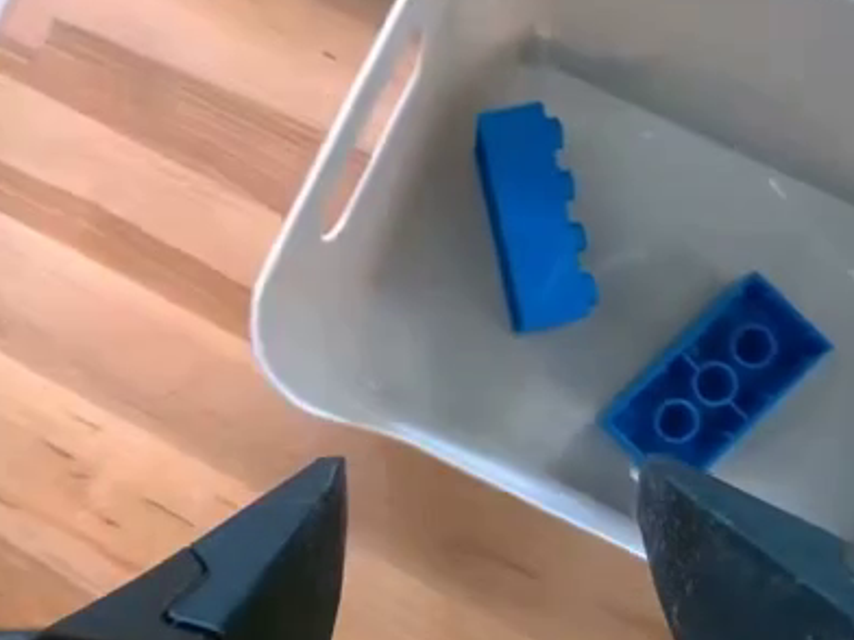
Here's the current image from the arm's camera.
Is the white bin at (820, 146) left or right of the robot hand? right
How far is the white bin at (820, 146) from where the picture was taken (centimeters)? 21.6
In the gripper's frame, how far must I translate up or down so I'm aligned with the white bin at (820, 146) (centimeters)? 4.3 up
